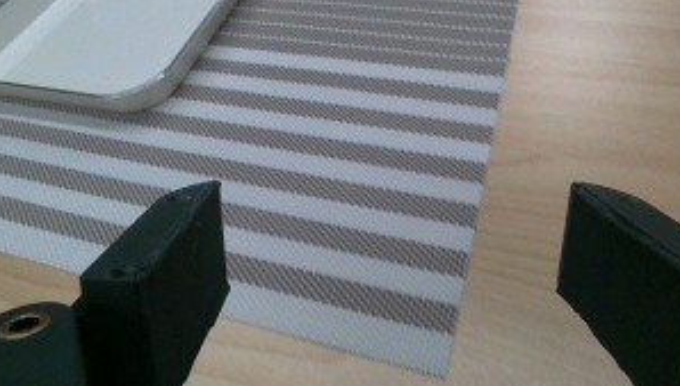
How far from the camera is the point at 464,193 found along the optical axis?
0.686 feet

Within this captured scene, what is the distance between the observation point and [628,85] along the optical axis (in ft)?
0.76

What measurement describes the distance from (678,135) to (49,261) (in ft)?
0.92

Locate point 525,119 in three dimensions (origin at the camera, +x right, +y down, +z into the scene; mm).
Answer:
(87, -34, 228)

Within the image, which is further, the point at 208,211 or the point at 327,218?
the point at 327,218

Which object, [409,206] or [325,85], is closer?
[409,206]

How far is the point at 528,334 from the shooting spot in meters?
0.17

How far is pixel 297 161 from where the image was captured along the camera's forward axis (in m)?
0.23

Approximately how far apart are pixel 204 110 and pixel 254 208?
0.243 ft

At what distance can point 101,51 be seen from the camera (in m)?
0.31

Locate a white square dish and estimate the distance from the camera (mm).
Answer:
(103,17), 331 mm

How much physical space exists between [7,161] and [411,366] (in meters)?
0.23

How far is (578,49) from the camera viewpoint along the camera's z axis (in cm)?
25.0

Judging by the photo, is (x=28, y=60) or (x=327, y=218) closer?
(x=327, y=218)

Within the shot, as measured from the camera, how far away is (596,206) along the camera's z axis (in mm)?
83

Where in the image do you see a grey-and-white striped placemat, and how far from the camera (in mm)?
(361, 103), 248 mm

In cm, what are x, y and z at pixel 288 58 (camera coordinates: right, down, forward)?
(-2.9, -7.6, 27.8)

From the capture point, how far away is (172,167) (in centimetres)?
24.2
